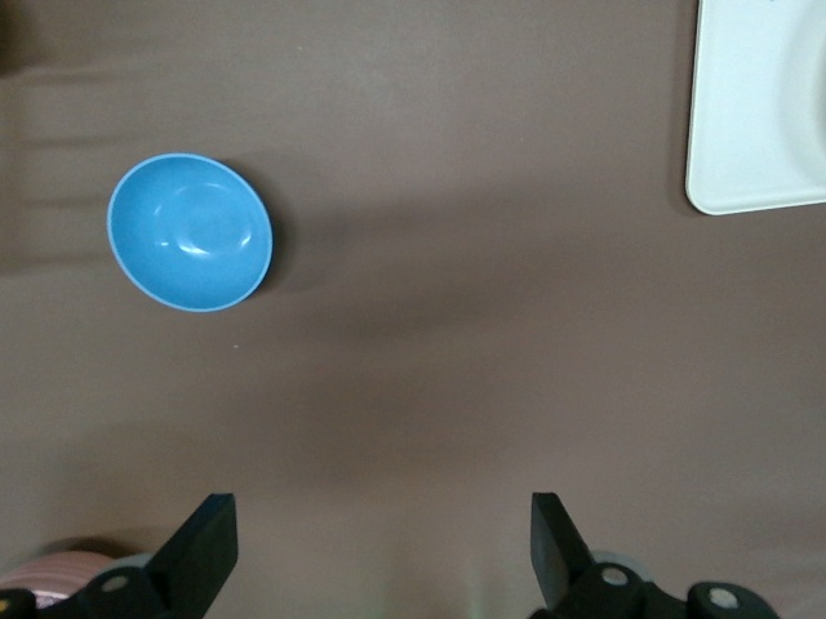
- gripper aim correction toward the blue bowl located at (190, 231): left: 199 millimeters, then up: 113 millimeters
